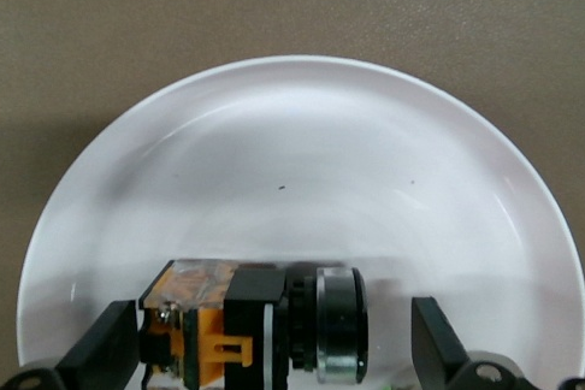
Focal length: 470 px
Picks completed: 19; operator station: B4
Prompt: Please give the horizontal and the vertical move that line up the jaws with the pink plate at (302, 147). Answer in millimeters. Use a full sentence.
Response: Aiming the tool tip at the pink plate at (302, 147) without moving forward requires 10 mm to the right and 57 mm up.

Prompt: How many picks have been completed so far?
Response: 19 picks

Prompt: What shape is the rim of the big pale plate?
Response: round

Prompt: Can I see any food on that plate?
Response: no

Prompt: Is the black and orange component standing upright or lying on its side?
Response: lying on its side

